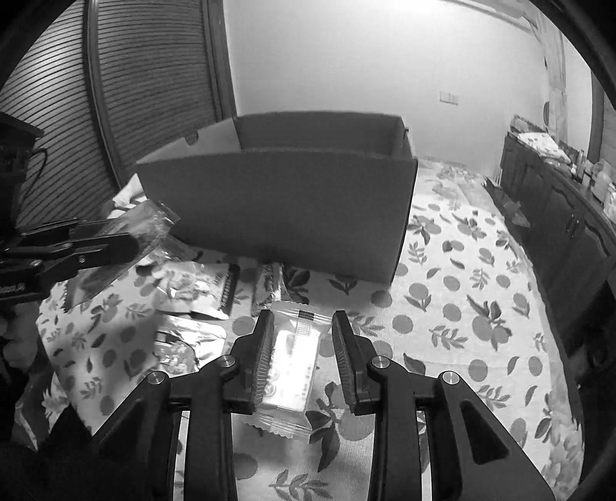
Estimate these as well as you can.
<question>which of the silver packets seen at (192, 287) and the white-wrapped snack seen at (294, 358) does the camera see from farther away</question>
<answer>The silver packets.</answer>
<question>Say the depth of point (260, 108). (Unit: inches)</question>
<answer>Approximately 76.5 in.</answer>
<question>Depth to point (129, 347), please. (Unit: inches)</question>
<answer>Approximately 6.9 in.</answer>
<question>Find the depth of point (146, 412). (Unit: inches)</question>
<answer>Approximately 1.9 in.</answer>
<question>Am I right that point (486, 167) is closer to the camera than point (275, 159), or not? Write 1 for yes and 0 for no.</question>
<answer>0</answer>
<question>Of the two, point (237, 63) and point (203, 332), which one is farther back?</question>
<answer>Point (237, 63).</answer>
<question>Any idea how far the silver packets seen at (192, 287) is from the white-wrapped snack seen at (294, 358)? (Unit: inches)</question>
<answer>Approximately 5.8 in.</answer>
